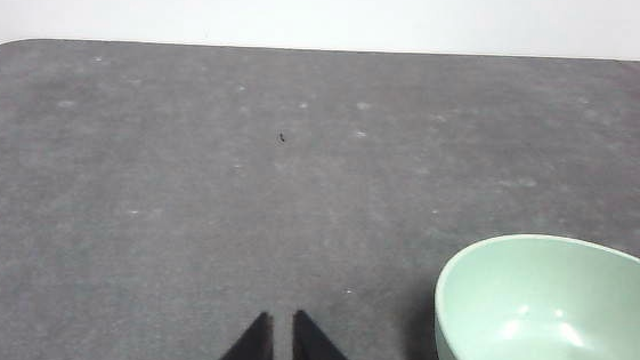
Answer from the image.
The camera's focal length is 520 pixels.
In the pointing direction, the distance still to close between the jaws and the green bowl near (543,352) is 122 millimetres.
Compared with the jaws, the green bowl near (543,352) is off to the right.
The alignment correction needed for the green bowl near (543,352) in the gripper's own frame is 134 millimetres right and 97 millimetres down.
